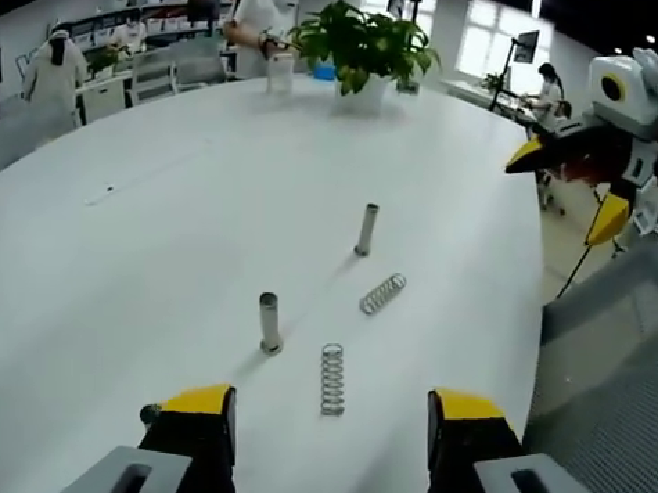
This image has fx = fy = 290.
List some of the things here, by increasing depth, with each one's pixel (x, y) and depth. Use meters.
metal cylinder: [150, 413], 0.108 m
metal spring: [333, 403], 0.185 m
metal cylinder: [270, 341], 0.200 m
metal spring: [376, 299], 0.256 m
metal cylinder: [362, 248], 0.300 m
green potted plant: [367, 51], 0.586 m
black computer monitor: [527, 43], 1.638 m
gray mesh chair: [198, 63], 1.705 m
gray mesh chair: [153, 71], 1.923 m
green potted plant: [492, 82], 2.929 m

